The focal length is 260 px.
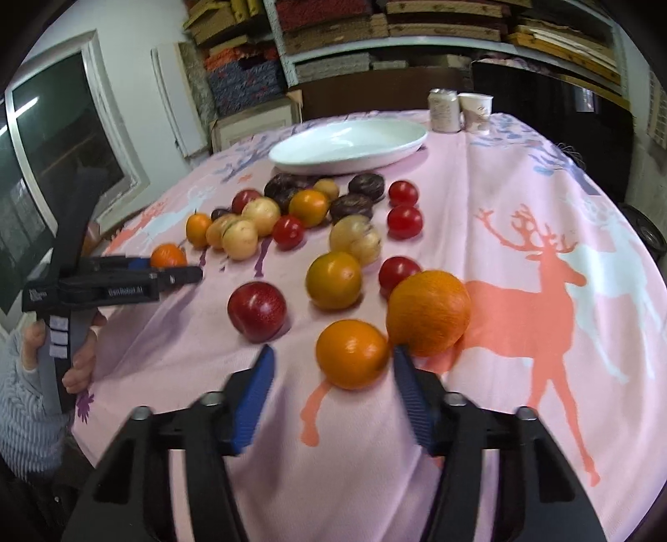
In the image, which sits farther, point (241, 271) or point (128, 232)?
point (128, 232)

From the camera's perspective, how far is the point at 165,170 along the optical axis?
1.148 metres

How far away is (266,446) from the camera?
11.2cm

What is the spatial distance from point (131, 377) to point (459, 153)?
493mm

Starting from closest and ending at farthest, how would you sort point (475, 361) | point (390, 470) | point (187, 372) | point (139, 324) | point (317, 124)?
point (390, 470), point (475, 361), point (187, 372), point (139, 324), point (317, 124)

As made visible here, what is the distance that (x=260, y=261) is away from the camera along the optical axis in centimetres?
23.0

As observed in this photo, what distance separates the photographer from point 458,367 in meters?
0.123

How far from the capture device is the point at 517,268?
0.159m

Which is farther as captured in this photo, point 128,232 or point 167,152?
point 167,152

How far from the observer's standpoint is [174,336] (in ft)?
0.602

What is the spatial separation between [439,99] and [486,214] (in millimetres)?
337

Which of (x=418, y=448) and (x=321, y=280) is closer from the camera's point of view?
(x=418, y=448)

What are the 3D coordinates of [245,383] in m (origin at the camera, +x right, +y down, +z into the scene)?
(-0.033, 0.036, 0.086)

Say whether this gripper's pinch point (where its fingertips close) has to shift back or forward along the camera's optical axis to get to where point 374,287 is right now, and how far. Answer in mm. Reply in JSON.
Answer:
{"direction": "forward", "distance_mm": 48}

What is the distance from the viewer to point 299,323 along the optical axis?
17.0 cm

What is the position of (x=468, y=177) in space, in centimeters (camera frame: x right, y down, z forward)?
(16.3, -13.1, 26.5)

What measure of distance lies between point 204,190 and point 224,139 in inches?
47.70

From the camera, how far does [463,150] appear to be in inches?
13.15

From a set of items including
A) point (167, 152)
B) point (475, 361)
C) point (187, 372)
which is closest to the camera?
point (475, 361)

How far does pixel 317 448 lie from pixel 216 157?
743mm

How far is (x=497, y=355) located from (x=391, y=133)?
1.356 feet

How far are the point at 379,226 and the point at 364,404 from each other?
0.159 metres

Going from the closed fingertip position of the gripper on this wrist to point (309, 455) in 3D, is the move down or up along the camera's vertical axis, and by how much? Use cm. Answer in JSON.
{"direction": "down", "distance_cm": 4.7}

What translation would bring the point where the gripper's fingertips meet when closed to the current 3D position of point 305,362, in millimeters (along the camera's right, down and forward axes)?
(-18, 9, 17)

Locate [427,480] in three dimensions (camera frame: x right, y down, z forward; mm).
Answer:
(42, 88, 86)

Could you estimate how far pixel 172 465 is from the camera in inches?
4.07

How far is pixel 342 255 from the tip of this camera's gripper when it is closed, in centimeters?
6.4
